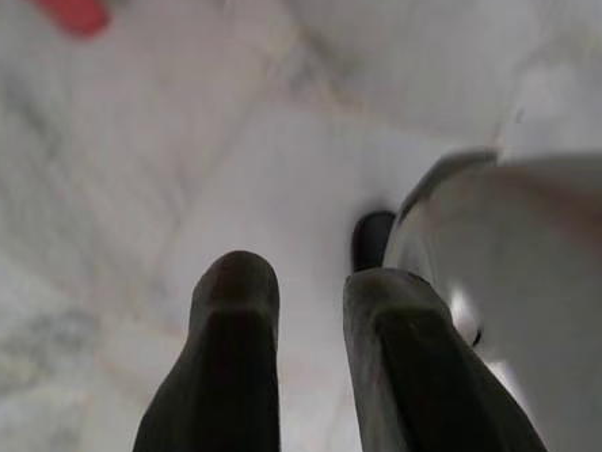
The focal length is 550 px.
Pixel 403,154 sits 60 centimeters from the camera.
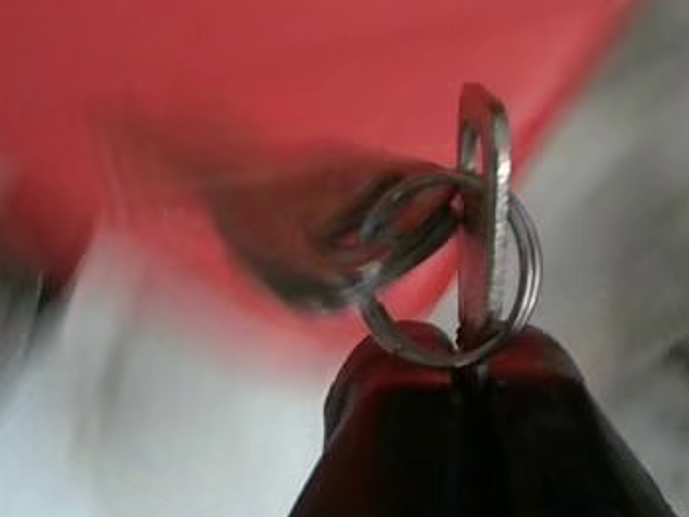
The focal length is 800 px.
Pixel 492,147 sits 8 centimeters from the camera.
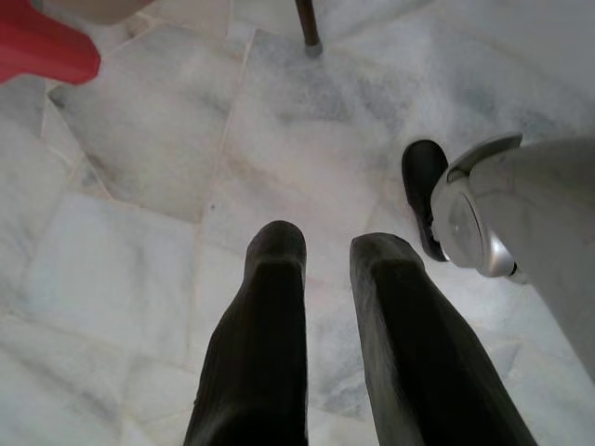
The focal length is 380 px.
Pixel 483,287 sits 63 centimeters from the camera.
